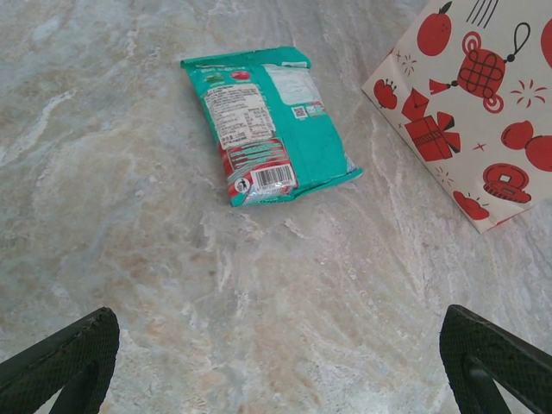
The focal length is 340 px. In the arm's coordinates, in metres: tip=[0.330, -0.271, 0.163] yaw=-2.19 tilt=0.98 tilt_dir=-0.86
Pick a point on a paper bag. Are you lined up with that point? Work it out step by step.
Paper bag: pixel (462, 86)
Spot straight below the gripper: (202, 355)
Offset right in the image ≈ 0.182 m
Offset up in the image ≈ 0.202 m
Image right, in the arm's axes = (cos(yaw), sin(yaw)) = (cos(-2.19), sin(-2.19)) = (-0.580, -0.814)
Image up, in the arm's axes = (-sin(yaw), cos(yaw)) = (0.814, -0.580)
Move = offset right * image right + offset up * image up = 0.182 * (-0.580, -0.814) + 0.202 * (0.814, -0.580) = (0.059, -0.265) m
Target = tip + move = (0.330, -0.271) + (0.059, -0.265) = (0.389, -0.536) m
Distance to move = sqrt(0.059^2 + (-0.265)^2) = 0.271 m
Lined up (within 0.02 m)? 0.271 >= 0.02, so no
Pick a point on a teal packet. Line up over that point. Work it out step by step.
Teal packet: pixel (280, 146)
Spot straight below the gripper: (202, 355)
Offset right in the image ≈ 0.046 m
Offset up in the image ≈ 0.161 m
Image right, in the arm's axes = (cos(yaw), sin(yaw)) = (cos(-2.19), sin(-2.19)) = (-0.580, -0.814)
Image up, in the arm's axes = (-sin(yaw), cos(yaw)) = (0.814, -0.580)
Move = offset right * image right + offset up * image up = 0.046 * (-0.580, -0.814) + 0.161 * (0.814, -0.580) = (0.104, -0.131) m
Target = tip + move = (0.330, -0.271) + (0.104, -0.131) = (0.434, -0.402) m
Distance to move = sqrt(0.104^2 + (-0.131)^2) = 0.167 m
Lined up already (within 0.02 m)? 0.167 >= 0.02, so no
